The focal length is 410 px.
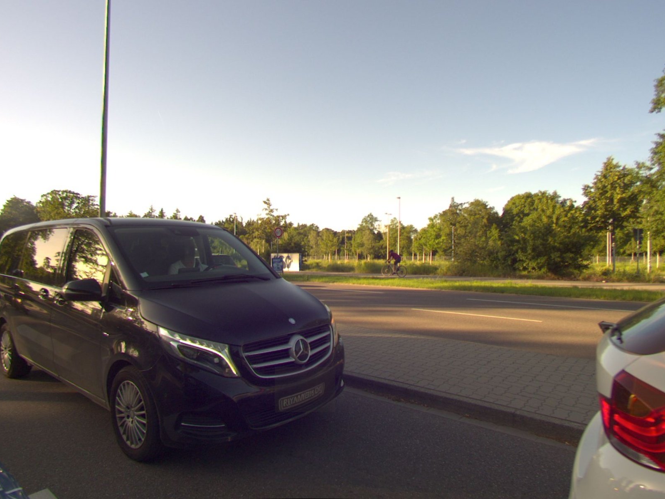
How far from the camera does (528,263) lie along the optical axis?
2385cm

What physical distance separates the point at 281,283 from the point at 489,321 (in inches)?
253

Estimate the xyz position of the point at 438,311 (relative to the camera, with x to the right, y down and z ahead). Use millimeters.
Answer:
(2601, 1479, 10415)

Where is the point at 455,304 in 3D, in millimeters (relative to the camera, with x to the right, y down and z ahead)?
(3453, 1505, 11923)

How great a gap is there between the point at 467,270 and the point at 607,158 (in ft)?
31.3

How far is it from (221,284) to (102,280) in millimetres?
1340

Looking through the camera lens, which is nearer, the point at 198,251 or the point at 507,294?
the point at 198,251

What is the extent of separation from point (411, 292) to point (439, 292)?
1.29m

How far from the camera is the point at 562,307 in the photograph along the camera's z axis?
11435mm

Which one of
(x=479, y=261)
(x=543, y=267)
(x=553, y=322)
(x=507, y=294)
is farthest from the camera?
(x=479, y=261)

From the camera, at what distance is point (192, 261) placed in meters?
4.71

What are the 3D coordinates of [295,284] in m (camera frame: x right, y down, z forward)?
(-0.37, 0.33, 4.01)

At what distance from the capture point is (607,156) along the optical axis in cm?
2390

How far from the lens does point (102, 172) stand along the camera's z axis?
11.6 meters

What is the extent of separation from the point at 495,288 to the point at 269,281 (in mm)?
14658

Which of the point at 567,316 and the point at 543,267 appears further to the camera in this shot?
the point at 543,267

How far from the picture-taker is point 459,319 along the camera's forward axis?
895cm

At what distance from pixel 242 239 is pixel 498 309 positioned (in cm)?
846

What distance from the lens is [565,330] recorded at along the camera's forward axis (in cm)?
789

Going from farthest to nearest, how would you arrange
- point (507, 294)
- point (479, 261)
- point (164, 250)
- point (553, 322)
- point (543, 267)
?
1. point (479, 261)
2. point (543, 267)
3. point (507, 294)
4. point (553, 322)
5. point (164, 250)

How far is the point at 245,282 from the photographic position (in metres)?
3.69

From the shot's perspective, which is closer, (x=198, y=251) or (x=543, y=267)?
(x=198, y=251)

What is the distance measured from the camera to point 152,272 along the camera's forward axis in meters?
3.31
